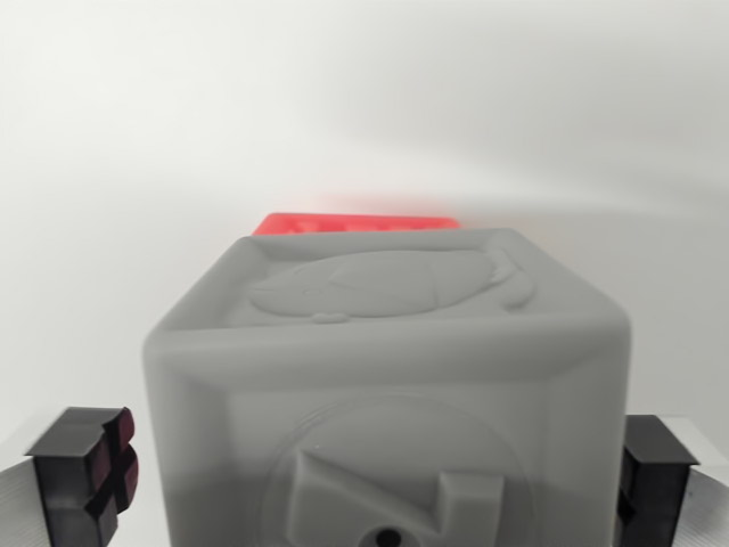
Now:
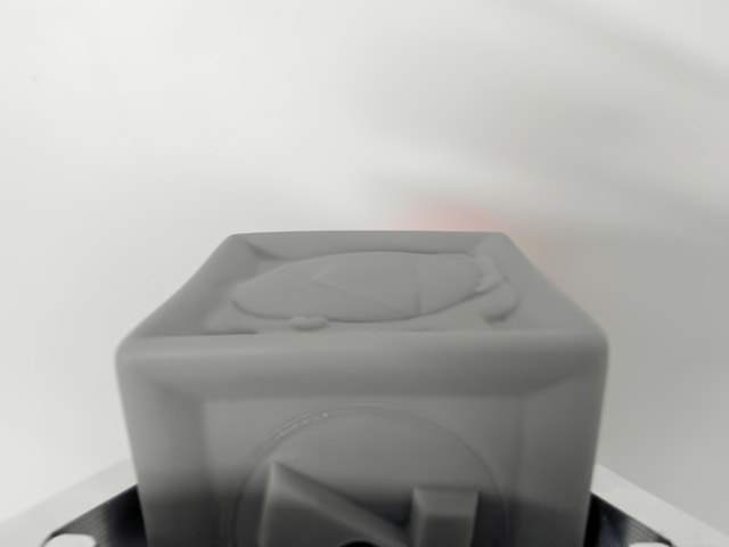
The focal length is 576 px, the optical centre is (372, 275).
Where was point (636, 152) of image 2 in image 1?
[608, 38]
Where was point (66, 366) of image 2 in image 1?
out of view
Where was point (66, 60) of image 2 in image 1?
out of view
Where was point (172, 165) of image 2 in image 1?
out of view
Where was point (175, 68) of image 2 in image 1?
out of view
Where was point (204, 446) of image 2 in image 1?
moved
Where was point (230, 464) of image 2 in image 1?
moved
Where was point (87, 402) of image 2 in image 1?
out of view
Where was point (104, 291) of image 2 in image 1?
out of view
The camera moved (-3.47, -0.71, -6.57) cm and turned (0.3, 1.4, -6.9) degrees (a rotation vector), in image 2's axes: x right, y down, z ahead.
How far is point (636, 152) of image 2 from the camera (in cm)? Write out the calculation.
Match in image 1: (608, 38)
Lens distortion: small
With the camera's turn undone = (608, 38) rotated by (-0.3, -1.4, 6.9) degrees = (617, 73)
Shift in y = 73 - 152 = -79 px
Pixels from centre = 73 - 275 = -202 px
Depth = (focal length * move down - pixels from centre * move ahead) / shift = (576 * (-0.71) - (-202) * (-6.57)) / (-79) = (-408.96 - 1327.14) / (-79) = -1736.1 / (-79) = 22.0 cm
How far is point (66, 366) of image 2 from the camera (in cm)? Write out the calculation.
Match in image 1: out of view, so can't triangulate
Depth ≈ 24.7 cm
